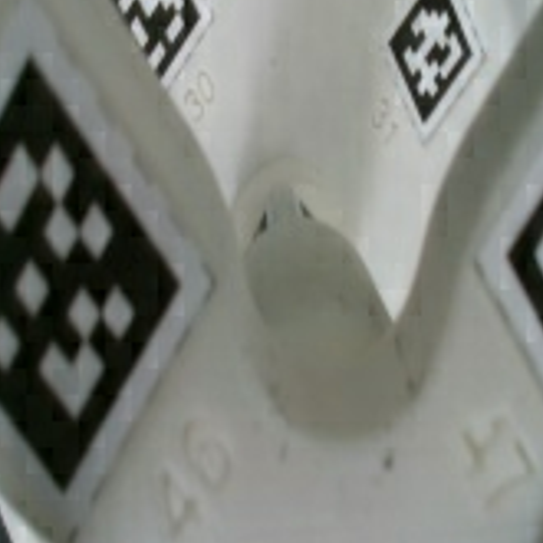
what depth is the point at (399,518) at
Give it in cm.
6.7 centimetres.
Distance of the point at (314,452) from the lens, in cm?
6.4 centimetres.
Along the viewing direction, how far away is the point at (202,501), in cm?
6.5 centimetres.
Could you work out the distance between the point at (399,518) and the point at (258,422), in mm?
20 millimetres.
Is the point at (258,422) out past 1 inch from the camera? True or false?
True.
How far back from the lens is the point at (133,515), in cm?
6.5 centimetres.
